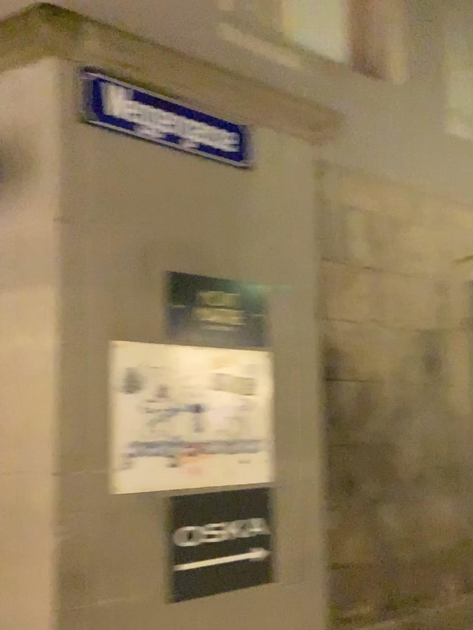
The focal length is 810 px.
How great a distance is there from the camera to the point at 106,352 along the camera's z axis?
295cm

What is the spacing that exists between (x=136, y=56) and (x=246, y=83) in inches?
23.4

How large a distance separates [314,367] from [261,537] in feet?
2.65

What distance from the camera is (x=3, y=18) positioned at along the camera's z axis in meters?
3.41

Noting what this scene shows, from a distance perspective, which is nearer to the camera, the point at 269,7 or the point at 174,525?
the point at 174,525

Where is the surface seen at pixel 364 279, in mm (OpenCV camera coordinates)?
(644, -177, 4095)

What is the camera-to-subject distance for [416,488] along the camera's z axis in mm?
4190

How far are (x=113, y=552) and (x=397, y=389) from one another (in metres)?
1.88

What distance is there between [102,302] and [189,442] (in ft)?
2.13

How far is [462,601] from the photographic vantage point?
4.32m

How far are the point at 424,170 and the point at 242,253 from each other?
161cm

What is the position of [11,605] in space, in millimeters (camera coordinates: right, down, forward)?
(-823, 1063, 2933)

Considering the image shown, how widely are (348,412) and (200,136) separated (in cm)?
148

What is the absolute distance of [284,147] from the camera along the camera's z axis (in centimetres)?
370

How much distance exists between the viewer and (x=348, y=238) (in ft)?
13.3

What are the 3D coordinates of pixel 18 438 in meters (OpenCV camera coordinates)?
(-0.80, 0.46, 2.99)

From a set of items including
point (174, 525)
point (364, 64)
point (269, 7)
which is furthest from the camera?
point (364, 64)

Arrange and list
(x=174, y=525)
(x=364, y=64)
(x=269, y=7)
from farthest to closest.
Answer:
1. (x=364, y=64)
2. (x=269, y=7)
3. (x=174, y=525)

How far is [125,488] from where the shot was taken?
294 centimetres

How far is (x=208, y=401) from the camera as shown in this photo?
3236 mm

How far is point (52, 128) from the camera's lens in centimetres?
299
